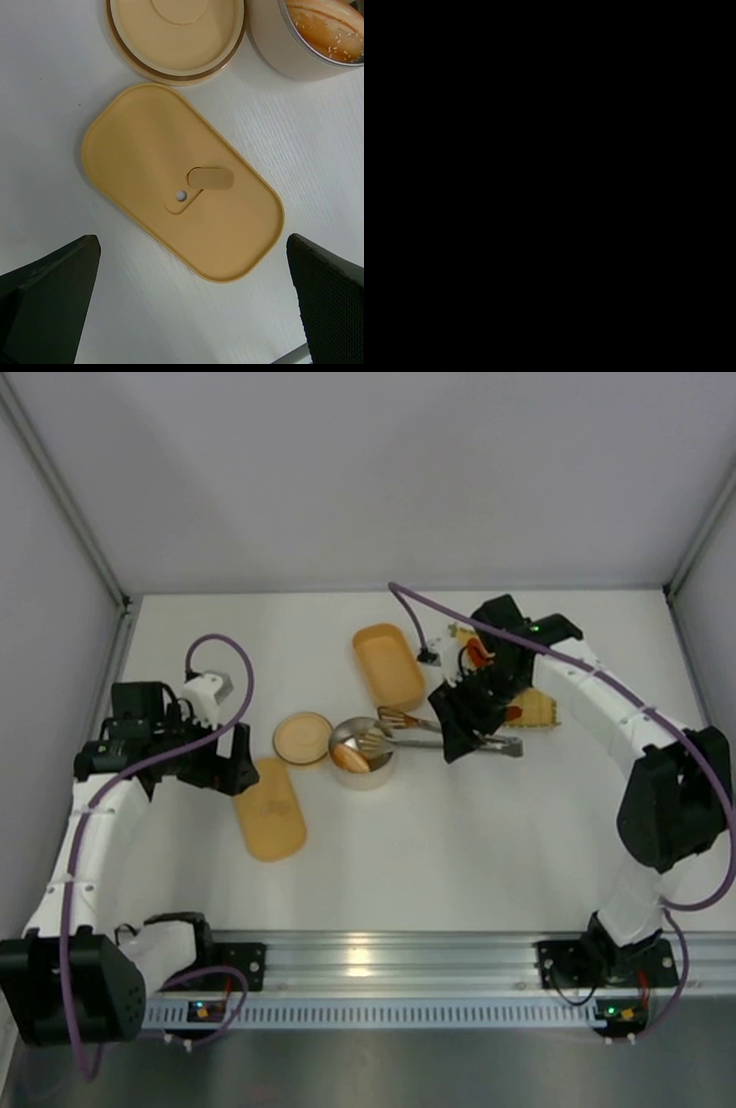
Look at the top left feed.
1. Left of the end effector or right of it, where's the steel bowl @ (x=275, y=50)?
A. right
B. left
A
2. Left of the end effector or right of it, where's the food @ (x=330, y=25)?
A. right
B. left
A
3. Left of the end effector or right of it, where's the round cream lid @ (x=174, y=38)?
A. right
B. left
B
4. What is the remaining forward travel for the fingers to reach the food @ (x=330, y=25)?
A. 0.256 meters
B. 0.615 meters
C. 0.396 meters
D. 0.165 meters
D
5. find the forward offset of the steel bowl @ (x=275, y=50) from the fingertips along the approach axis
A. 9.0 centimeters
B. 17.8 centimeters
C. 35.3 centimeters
B
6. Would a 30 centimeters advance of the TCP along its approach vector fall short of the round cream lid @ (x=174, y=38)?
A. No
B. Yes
A
